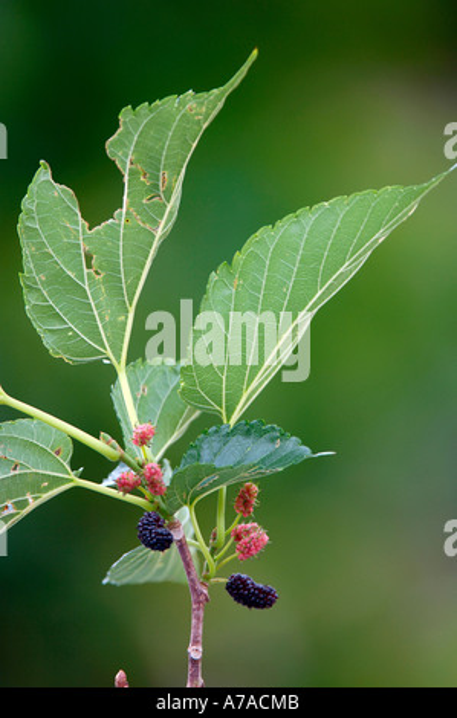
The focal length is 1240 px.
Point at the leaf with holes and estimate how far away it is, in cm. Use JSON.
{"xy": [119, 246], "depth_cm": 46.8}
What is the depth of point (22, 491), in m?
0.447
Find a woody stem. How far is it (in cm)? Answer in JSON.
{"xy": [196, 605], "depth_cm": 41.0}
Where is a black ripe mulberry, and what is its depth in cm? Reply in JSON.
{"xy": [249, 591], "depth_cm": 45.6}
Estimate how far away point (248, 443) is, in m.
0.430
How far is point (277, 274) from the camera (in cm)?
45.0
